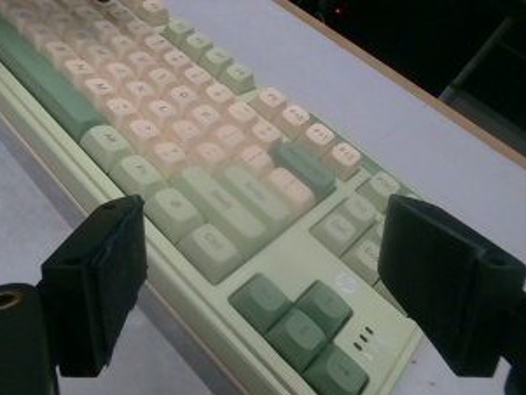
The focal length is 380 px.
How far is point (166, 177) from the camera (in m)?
0.175
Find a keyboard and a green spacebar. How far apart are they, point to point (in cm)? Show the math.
Keyboard: at (147, 117), depth ~ 19.9 cm
Green spacebar: at (72, 112), depth ~ 17.9 cm
Offset in the image plane ~ 3.1 cm
Depth offset = 19.9 - 17.9 = 2.0 cm
Straight-line distance = sqrt(offset in the image plane**2 + depth offset**2) = sqrt(3.1**2 + 2.0**2) = 3.7 cm
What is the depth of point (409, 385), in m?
0.172
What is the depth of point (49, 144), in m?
0.175
